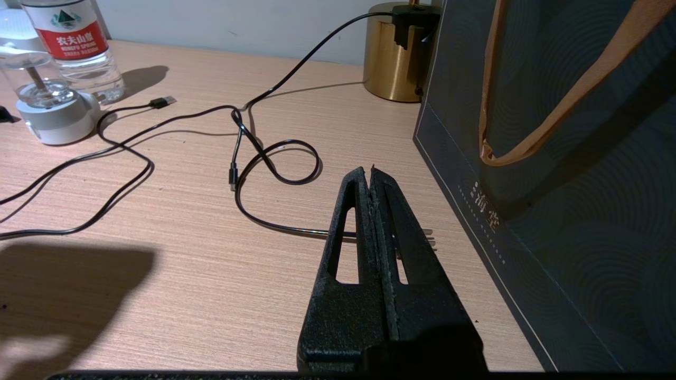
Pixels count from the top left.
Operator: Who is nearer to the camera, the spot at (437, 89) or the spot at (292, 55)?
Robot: Between the spot at (437, 89) and the spot at (292, 55), the one more in the foreground is the spot at (437, 89).
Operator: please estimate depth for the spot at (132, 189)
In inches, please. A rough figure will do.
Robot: Along the camera's viewing axis, the spot at (132, 189) is 13 in out.
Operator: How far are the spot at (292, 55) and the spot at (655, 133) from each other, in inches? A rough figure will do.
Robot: The vector from the spot at (292, 55) to the spot at (655, 133) has a length of 22 in.
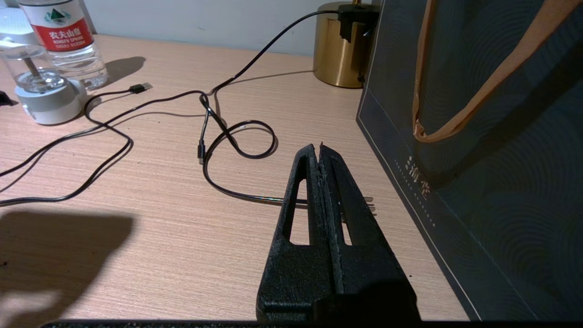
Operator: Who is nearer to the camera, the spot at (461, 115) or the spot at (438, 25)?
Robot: Between the spot at (461, 115) and the spot at (438, 25), the one more in the foreground is the spot at (461, 115).
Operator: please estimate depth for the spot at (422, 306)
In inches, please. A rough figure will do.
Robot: Along the camera's viewing axis, the spot at (422, 306) is 9 in out.
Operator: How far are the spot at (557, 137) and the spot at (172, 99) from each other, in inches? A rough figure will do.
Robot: The vector from the spot at (557, 137) to the spot at (172, 99) has a length of 17 in.
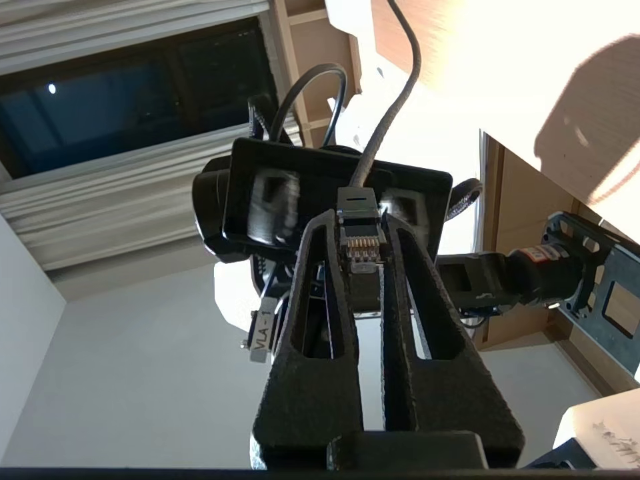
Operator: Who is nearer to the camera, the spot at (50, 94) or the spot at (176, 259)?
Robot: Between the spot at (50, 94) and the spot at (176, 259), the one more in the foreground is the spot at (50, 94).
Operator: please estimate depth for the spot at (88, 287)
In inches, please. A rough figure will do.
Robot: Along the camera's viewing axis, the spot at (88, 287) is 163 in out.
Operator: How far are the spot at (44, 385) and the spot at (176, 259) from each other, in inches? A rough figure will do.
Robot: The vector from the spot at (44, 385) to the spot at (176, 259) has a length of 55 in.
